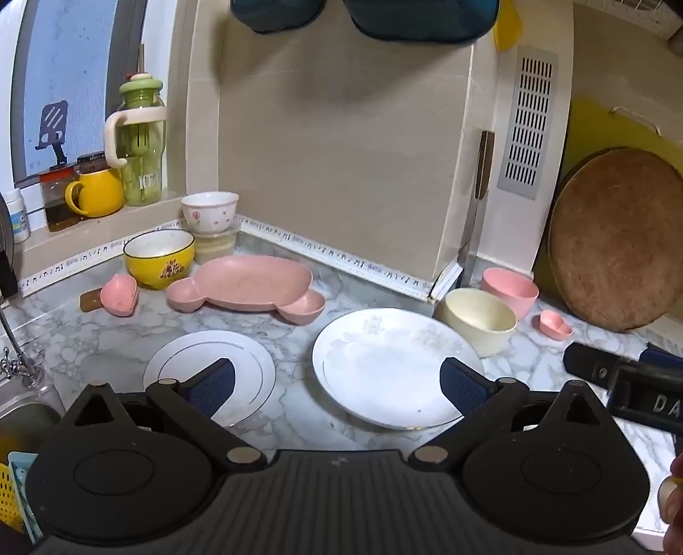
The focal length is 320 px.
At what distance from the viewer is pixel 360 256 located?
490mm

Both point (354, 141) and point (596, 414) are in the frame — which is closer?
point (596, 414)

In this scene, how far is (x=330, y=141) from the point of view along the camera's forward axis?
442 millimetres

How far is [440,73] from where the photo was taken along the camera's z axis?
1.038 feet

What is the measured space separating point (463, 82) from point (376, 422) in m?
0.393

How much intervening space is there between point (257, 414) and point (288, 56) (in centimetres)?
51.4

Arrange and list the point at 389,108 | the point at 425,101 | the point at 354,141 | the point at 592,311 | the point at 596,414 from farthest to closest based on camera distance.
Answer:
the point at 592,311
the point at 354,141
the point at 389,108
the point at 425,101
the point at 596,414

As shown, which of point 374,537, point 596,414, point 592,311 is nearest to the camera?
point 374,537

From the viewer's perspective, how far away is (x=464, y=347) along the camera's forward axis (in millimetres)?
382

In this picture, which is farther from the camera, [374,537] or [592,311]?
[592,311]

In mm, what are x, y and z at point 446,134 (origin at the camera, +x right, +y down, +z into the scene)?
(134, -183, 347)

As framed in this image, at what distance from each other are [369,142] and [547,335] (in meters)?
0.433

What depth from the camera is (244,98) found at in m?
0.501

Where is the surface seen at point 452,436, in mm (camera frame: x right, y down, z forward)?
(27, 36, 66)

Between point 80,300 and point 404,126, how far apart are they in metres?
0.565

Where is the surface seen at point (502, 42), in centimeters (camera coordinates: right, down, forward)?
(29.2, -42.6, 38.6)

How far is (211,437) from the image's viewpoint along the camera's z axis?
0.213ft

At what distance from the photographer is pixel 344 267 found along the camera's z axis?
19.48 inches

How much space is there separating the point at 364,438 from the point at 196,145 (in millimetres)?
582

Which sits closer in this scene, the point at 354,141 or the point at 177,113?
the point at 354,141

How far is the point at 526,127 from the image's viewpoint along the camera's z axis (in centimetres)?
46.1

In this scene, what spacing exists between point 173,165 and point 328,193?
357 millimetres

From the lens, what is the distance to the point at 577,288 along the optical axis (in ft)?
1.642
